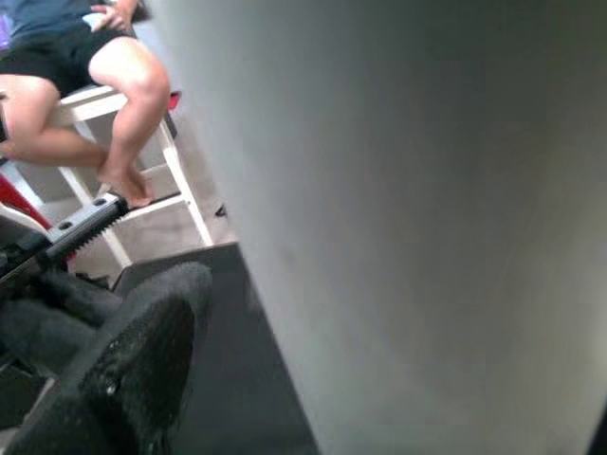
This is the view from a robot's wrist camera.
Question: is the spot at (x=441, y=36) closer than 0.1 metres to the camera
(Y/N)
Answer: Y

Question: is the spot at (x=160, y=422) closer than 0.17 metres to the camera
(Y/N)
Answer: Y

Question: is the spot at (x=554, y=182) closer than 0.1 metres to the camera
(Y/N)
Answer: Y

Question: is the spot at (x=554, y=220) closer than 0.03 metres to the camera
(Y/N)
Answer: N

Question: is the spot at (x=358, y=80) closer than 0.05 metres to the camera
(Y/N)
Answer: N

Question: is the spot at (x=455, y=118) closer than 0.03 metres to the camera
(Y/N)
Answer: N

